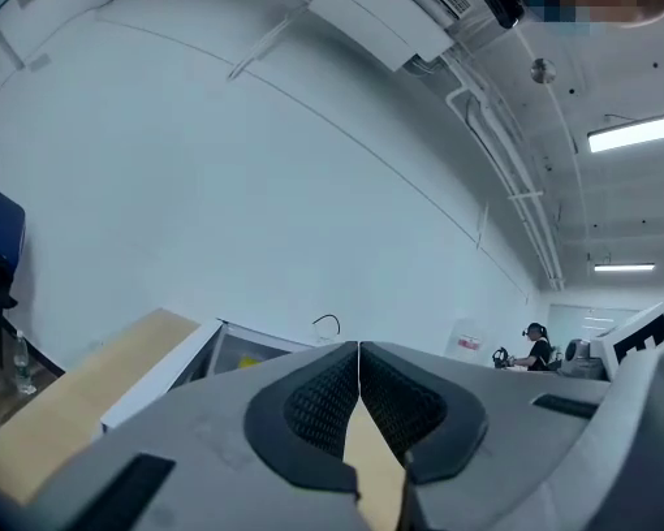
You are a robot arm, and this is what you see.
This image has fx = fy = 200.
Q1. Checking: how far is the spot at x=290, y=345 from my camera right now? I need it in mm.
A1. approx. 460 mm

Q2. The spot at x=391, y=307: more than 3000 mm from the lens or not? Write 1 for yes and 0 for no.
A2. 0

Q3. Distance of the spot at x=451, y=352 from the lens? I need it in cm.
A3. approx. 156.0 cm

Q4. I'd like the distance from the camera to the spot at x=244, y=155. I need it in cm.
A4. approx. 84.1 cm

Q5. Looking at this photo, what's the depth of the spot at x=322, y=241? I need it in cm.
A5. approx. 103.8 cm

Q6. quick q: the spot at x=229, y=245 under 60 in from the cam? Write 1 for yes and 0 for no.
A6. 1

